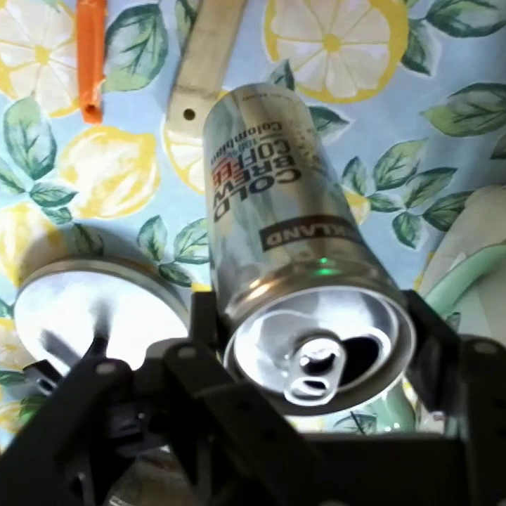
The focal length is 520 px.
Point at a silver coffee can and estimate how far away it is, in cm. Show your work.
Pixel: (287, 204)
Edges: (213, 291), (354, 219)
Size in pixels = √((354 - 213)² + (291 - 219)²) = 158 px
Actual size ≈ 4.6 cm
Depth = focal length × actual size / size in pixels = 520 × 4.6 / 158 = 15.1 cm
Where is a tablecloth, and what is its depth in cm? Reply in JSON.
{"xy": [110, 171], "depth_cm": 35.8}
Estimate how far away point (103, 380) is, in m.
0.110
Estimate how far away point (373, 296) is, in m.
0.132
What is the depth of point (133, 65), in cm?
30.9
